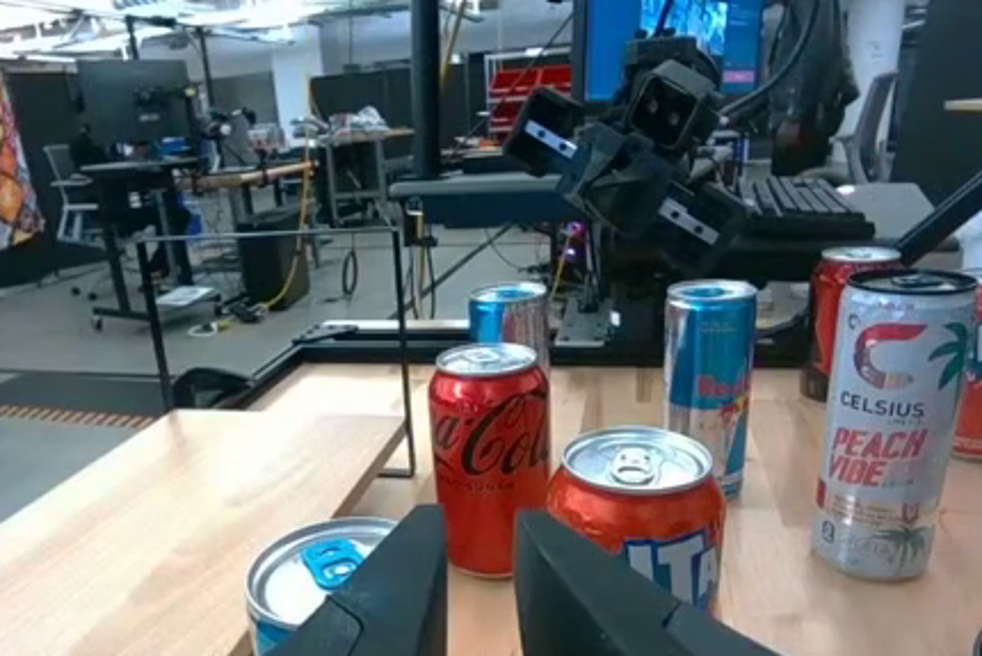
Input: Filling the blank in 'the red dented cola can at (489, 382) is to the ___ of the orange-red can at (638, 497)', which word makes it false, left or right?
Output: Right.
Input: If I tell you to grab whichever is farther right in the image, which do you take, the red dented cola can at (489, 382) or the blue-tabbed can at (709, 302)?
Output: The blue-tabbed can.
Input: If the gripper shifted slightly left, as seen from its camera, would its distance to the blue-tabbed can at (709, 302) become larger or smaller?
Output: Larger.
